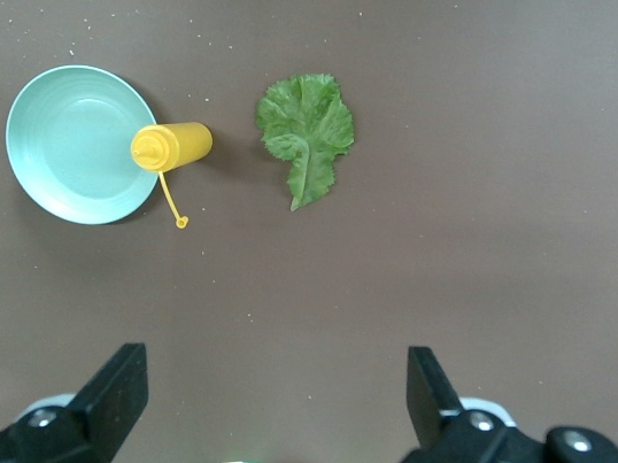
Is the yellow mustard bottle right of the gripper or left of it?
left

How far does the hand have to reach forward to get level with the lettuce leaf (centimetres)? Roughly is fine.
40

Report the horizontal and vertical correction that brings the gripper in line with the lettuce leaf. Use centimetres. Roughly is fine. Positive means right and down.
(+1, -9)

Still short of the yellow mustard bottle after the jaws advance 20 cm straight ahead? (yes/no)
yes

